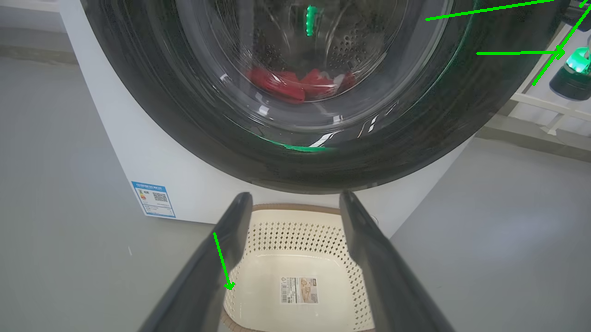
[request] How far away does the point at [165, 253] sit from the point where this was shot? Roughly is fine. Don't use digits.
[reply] Four hundred forty-nine millimetres.
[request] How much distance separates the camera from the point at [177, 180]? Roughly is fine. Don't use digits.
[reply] Four hundred twenty-two millimetres.
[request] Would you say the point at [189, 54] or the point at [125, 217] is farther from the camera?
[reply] The point at [125, 217].
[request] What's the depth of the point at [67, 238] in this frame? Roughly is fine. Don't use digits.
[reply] Four hundred sixteen millimetres.
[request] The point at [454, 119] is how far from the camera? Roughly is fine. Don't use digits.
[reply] Two hundred ninety-four millimetres.
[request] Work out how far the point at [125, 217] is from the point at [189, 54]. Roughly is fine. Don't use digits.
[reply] Three hundred ninety-three millimetres.
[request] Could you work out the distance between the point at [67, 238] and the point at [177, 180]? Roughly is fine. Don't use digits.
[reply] Two hundred fifty millimetres.
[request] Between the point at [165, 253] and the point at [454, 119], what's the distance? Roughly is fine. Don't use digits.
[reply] Five hundred fifty-one millimetres.
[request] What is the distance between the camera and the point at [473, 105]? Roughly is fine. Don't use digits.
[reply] Two hundred seventy-five millimetres.
